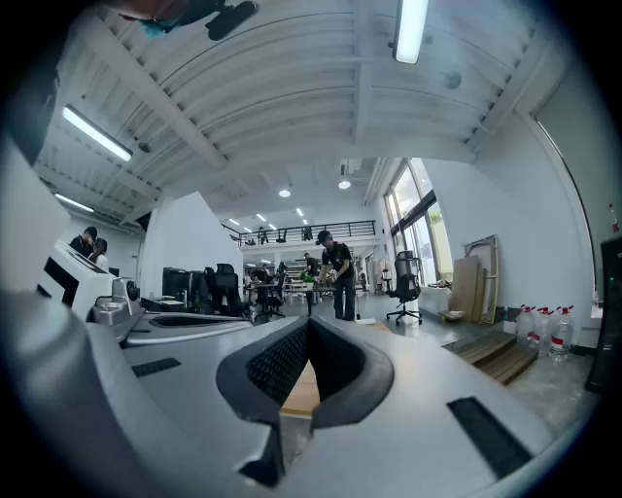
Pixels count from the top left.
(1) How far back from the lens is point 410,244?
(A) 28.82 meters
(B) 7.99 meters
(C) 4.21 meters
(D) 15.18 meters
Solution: C
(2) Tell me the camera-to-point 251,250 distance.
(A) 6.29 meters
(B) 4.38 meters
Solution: A
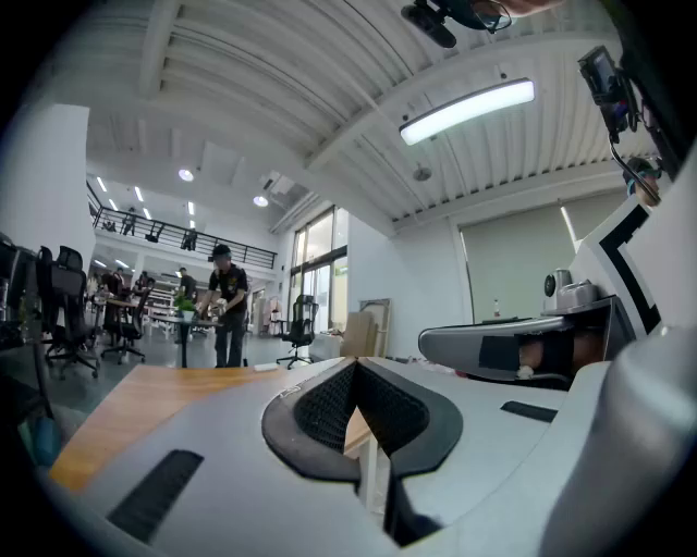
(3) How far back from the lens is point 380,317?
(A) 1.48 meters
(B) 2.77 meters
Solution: B
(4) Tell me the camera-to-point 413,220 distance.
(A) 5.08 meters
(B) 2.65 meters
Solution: B
